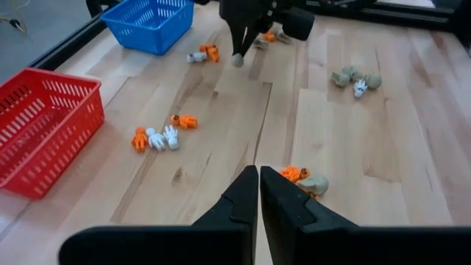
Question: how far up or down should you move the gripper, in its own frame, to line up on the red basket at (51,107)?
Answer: down 23 millimetres

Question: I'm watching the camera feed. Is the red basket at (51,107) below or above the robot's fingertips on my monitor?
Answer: above

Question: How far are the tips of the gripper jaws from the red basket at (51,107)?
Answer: 358 millimetres

